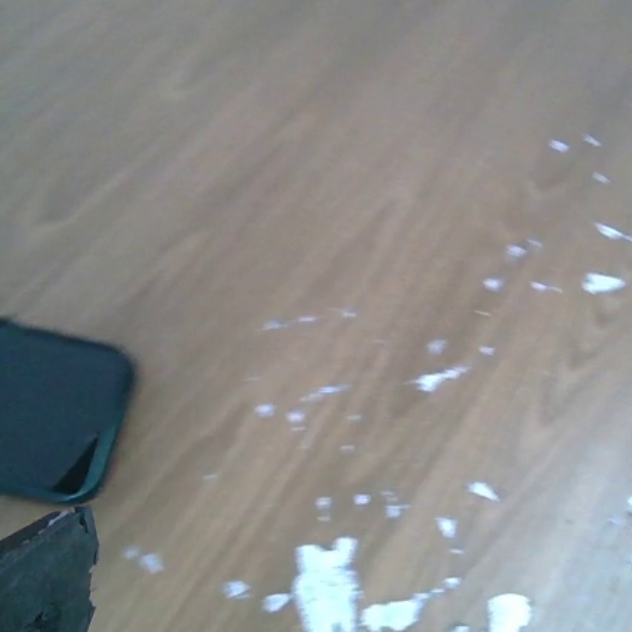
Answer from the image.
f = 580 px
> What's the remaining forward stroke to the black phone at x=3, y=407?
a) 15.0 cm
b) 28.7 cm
a
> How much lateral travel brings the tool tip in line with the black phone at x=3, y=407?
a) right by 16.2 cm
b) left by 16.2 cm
b
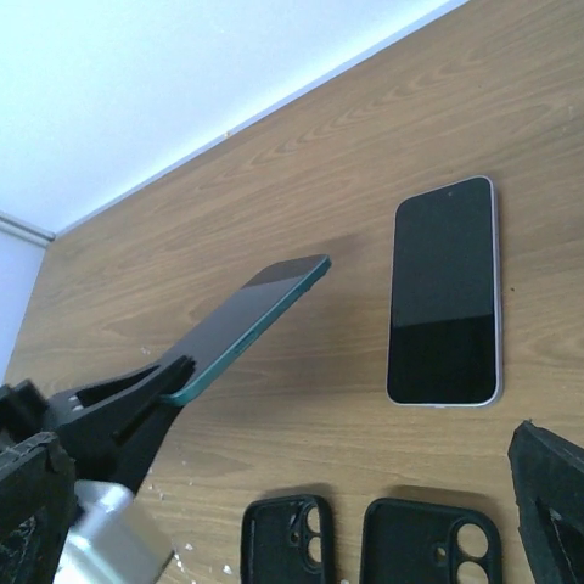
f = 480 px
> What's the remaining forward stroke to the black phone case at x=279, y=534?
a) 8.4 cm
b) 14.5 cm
b
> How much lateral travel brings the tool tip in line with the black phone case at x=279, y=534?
Left by 0.8 cm.
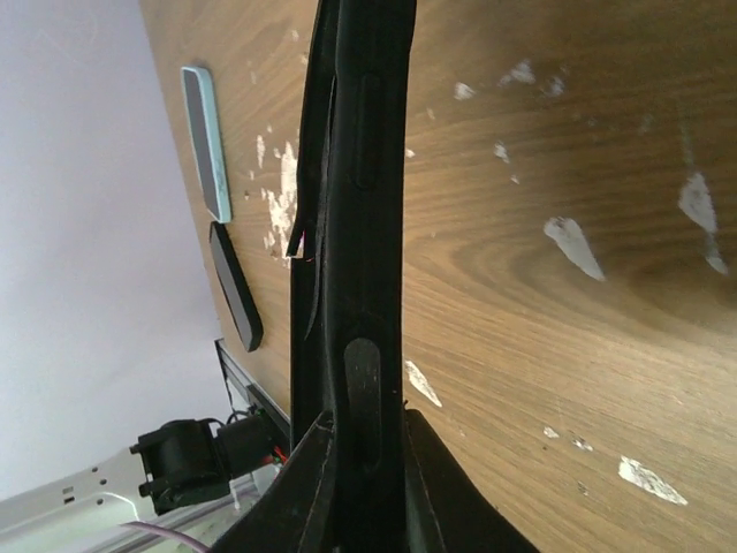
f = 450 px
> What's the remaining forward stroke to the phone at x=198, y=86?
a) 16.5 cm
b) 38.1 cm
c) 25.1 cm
b
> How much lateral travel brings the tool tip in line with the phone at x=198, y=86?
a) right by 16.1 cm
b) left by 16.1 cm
b
